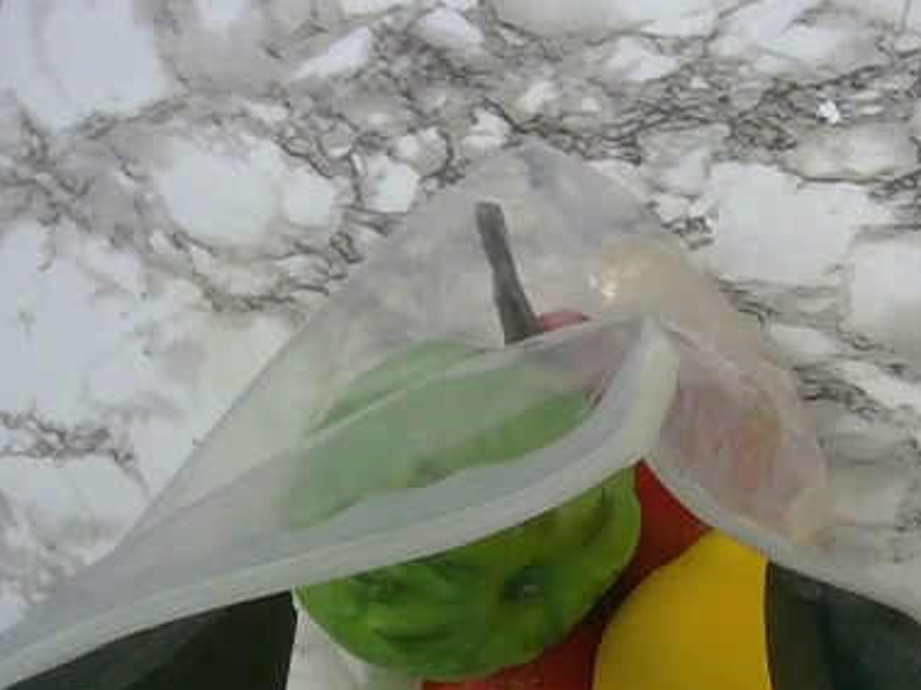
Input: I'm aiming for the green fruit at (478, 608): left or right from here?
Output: Left.
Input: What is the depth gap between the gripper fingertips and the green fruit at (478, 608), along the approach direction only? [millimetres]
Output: Around 23 mm.
